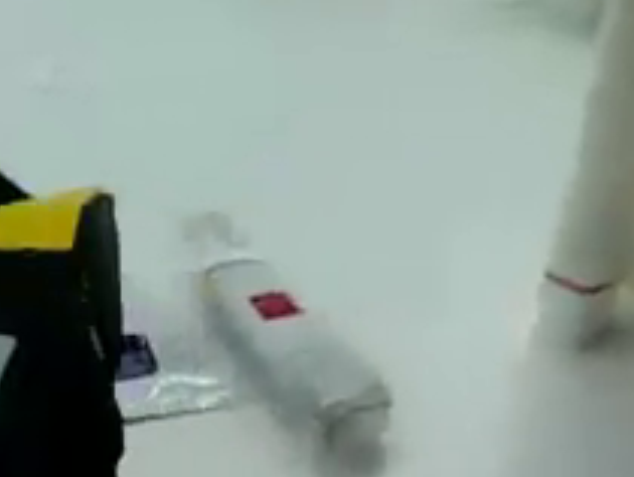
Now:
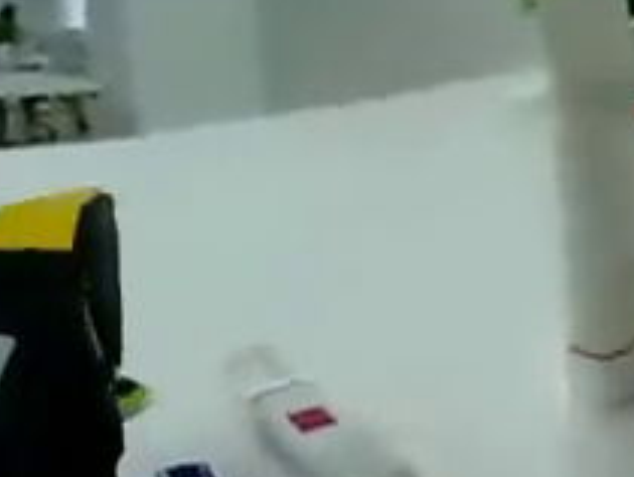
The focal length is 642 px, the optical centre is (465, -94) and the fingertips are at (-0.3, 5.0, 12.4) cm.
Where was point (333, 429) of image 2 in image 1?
[297, 321]
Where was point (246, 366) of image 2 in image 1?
[201, 234]
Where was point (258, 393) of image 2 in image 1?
[211, 265]
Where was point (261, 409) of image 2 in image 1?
[213, 283]
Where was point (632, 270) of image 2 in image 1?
[627, 208]
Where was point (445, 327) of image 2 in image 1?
[405, 221]
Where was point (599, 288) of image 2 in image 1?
[596, 220]
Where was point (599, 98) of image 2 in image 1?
out of view
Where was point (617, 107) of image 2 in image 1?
out of view
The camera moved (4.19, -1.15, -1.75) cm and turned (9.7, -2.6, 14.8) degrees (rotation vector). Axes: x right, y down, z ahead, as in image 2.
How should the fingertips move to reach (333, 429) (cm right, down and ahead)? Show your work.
In image 1: (297, 321)
Lens distortion: too large to triangulate
Depth by eye ≈ 16.9 cm
Right of the camera ≈ -4.7 cm
Down from the camera ≈ 18.7 cm
From the fingertips = (right, down, depth) − fingertips = (-4.7, 18.7, 16.9) − (-0.3, 5.0, 12.4) = (-4.4, 13.7, 4.5) cm
Would closing now pinch that exact spot? no
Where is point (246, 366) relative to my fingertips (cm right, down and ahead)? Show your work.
In image 1: (201, 234)
Lens distortion: too large to triangulate
Depth by eye ≈ 22.8 cm
Right of the camera ≈ -10.2 cm
Down from the camera ≈ 21.3 cm
From the fingertips = (right, down, depth) − fingertips = (-10.2, 21.3, 22.8) − (-0.3, 5.0, 12.4) = (-9.9, 16.3, 10.4) cm
Would closing now pinch that exact spot? no
